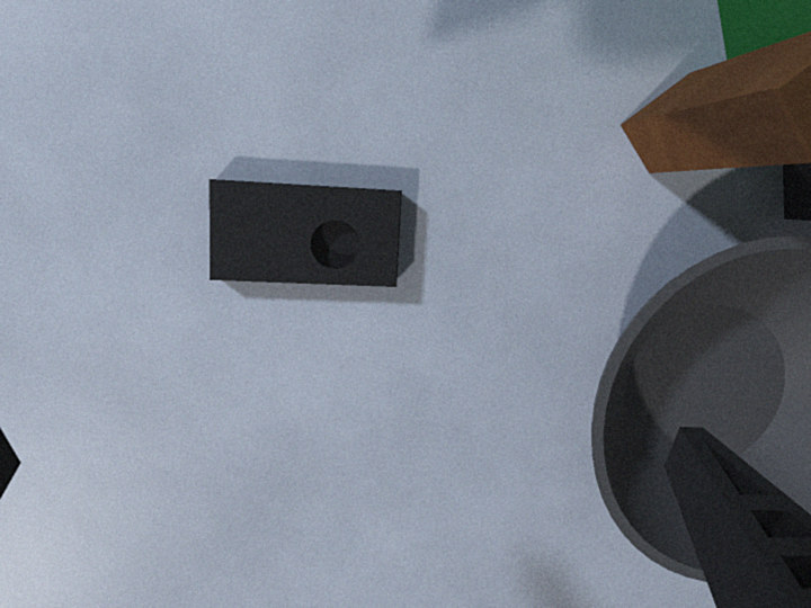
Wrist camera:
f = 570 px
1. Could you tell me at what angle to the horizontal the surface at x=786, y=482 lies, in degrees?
Roughly 50°
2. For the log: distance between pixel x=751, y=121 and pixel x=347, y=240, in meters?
Roughly 0.122 metres
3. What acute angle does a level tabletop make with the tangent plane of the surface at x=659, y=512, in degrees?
Roughly 52°
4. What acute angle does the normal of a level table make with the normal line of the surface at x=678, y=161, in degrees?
Roughly 90°
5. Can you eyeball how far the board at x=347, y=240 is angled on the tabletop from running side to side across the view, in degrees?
Roughly 3°
